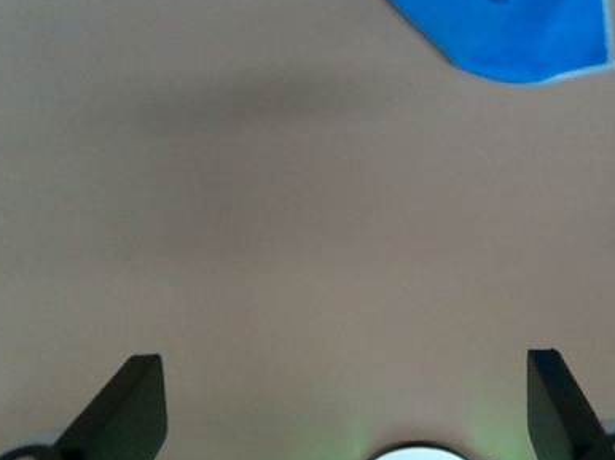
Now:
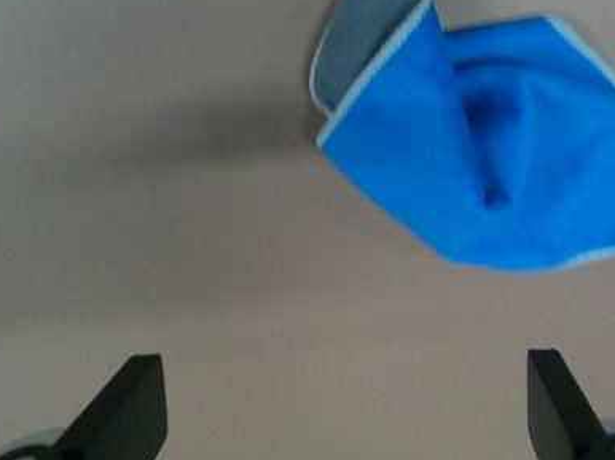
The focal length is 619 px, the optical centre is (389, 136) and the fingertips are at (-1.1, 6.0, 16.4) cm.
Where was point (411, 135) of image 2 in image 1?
out of view
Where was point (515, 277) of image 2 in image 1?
[508, 88]
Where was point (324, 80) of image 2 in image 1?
out of view
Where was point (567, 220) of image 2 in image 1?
[550, 41]
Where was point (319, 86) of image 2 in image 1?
out of view
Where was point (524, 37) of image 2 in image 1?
out of view
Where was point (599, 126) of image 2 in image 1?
out of view
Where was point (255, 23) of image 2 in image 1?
out of view
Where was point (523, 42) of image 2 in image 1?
out of view
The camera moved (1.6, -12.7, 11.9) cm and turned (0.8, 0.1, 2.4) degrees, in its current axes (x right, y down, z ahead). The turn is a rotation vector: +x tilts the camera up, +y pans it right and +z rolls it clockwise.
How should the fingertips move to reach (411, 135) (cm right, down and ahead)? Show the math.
Same point in image 1: out of view, so can't triangulate
Estimated depth ~ 31.3 cm
Right of the camera = (x - centre x) * depth / focal length = (411 - 389) * 31.3 / 619 = 1.1 cm
Down from the camera = (y - centre y) * depth / focal length = (135 - 136) * 31.3 / 619 = -0.1 cm
From the fingertips = (right, down, depth) - fingertips = (1.1, -0.1, 31.3) - (-1.1, 6.0, 16.4) = (2.2, -6.1, 14.9) cm
Between the fingers? no
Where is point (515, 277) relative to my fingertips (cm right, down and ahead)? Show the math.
Same point in image 1: (508, 88)
Lens distortion: small
Without the rotation = (508, 88) rotated by (-0.8, -0.1, -2.4) degrees = (505, 92)
Disparity in y = 92 - 277 = -185 px
Pixels from centre = 92 - 136 = -44 px
Depth = (focal length * move down - pixels from centre * move ahead) / disparity = (619 * (-12.7) - (-44) * 11.9) / (-185) = (-7861.3 - (-523.6)) / (-185) = -7337.7 / (-185) = 39.7 cm
Right of the camera = (x - centre x) * depth / focal length = (515 - 389) * 39.7 / 619 = 8.1 cm
Down from the camera = (y - centre y) * depth / focal length = (277 - 136) * 39.7 / 619 = 9.0 cm
From the fingertips = (right, down, depth) - fingertips = (8.1, 9.0, 39.7) - (-1.1, 6.0, 16.4) = (9.2, 3.0, 23.3) cm
Between the fingers? no
